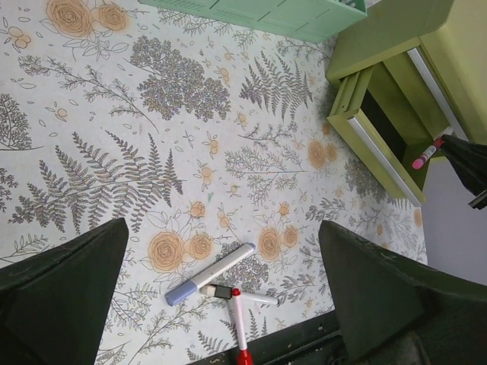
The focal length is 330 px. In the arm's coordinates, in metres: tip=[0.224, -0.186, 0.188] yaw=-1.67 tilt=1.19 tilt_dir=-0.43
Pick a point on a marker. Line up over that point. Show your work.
Marker: pixel (190, 287)
Going straight down, the gripper lands at: (95, 237)
Offset right in the image ~ 0.094 m
Offset up in the image ~ -0.047 m
Image right, in the arm's axes = (cos(yaw), sin(yaw)) = (cos(-1.67), sin(-1.67)) = (-0.099, -0.995)
Image up, in the arm's axes = (-sin(yaw), cos(yaw)) = (0.995, -0.099)
Move = offset right * image right + offset up * image up = 0.094 * (-0.099, -0.995) + (-0.047) * (0.995, -0.099) = (-0.056, -0.089) m
New position = tip + move = (0.224, -0.186) + (-0.056, -0.089) = (0.168, -0.275) m
Length of the move = sqrt((-0.056)**2 + (-0.089)**2) = 0.105 m
Lined up before the move (within 0.02 m)? 0.105 >= 0.02, so no
